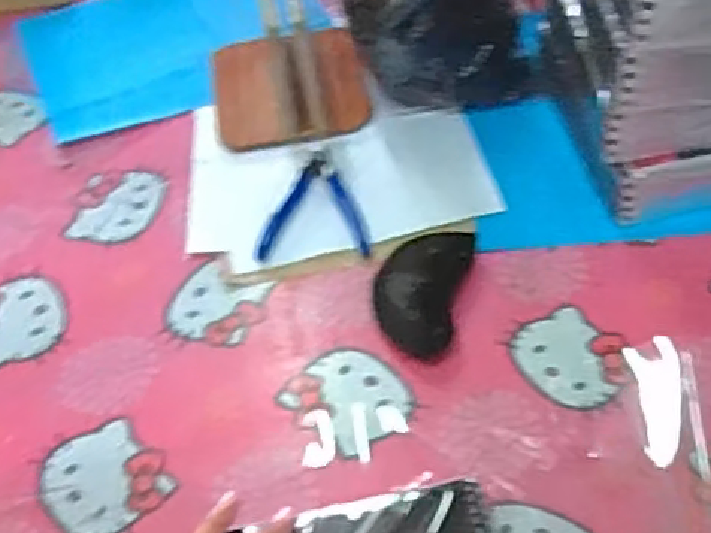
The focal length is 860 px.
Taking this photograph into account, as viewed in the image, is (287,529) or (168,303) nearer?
(287,529)

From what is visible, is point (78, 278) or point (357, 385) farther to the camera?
point (78, 278)

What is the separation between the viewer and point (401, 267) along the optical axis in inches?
24.01

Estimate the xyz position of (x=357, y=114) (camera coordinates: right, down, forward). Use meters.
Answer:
(0.003, -0.132, 0.757)

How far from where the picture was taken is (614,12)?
0.55 m

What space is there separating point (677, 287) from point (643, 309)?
3.4 cm

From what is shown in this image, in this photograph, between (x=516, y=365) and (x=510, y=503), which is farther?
(x=516, y=365)

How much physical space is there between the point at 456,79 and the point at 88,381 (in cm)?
37.7

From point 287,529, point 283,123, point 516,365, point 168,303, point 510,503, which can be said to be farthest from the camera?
point 283,123

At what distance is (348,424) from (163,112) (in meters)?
0.38

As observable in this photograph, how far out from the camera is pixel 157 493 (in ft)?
1.83

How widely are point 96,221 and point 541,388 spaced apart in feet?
1.24

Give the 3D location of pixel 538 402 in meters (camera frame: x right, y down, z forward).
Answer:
(0.122, 0.090, 0.562)

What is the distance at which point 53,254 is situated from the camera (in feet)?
2.29

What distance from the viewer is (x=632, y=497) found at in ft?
1.67

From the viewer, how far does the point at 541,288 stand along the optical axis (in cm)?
62.0

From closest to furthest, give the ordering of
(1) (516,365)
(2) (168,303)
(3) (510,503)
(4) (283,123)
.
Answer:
(3) (510,503) → (1) (516,365) → (2) (168,303) → (4) (283,123)

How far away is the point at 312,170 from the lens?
717 millimetres

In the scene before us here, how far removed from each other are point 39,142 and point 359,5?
1.017 ft

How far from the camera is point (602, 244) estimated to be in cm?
64.5

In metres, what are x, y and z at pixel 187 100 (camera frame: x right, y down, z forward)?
(-0.155, -0.154, 0.825)

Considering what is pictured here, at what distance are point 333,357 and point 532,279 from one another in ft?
0.51

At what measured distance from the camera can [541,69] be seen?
2.497 ft
